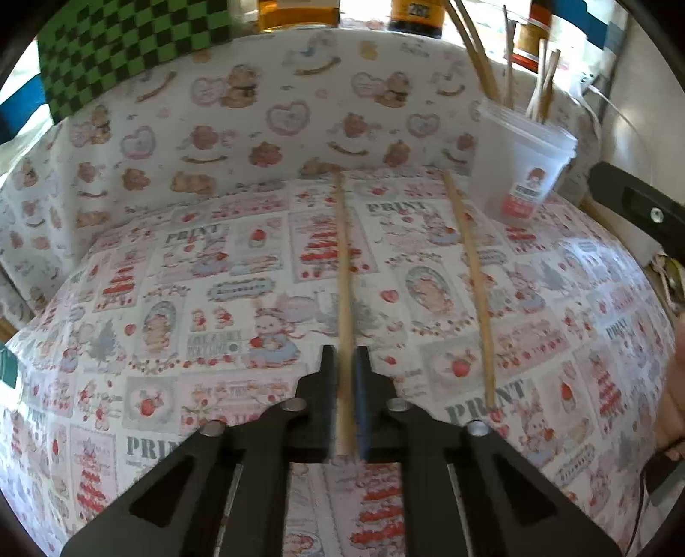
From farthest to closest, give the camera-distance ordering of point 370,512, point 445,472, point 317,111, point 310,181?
point 310,181 > point 317,111 > point 370,512 > point 445,472

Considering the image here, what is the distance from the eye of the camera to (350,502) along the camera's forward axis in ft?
0.286

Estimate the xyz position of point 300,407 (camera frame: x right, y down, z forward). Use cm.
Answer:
(-1.2, 3.7, 7.3)

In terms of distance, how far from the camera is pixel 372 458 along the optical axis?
6.4cm

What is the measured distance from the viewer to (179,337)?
0.135m

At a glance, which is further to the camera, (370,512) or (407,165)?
(407,165)

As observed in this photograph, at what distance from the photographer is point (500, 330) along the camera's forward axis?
0.140m

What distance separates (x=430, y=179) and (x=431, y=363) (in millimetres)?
193

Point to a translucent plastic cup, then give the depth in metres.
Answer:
(525, 172), 0.158 metres

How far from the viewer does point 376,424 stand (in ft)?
0.228

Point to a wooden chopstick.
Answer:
[343,266]

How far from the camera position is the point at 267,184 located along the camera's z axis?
0.231 m

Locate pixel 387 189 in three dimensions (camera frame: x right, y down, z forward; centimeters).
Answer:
(4.2, -8.9, 22.7)

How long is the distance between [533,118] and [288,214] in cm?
25.6

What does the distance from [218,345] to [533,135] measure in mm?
254

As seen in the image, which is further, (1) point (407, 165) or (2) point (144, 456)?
(1) point (407, 165)

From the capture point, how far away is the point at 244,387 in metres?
0.120

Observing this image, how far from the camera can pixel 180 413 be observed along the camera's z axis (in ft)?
0.353
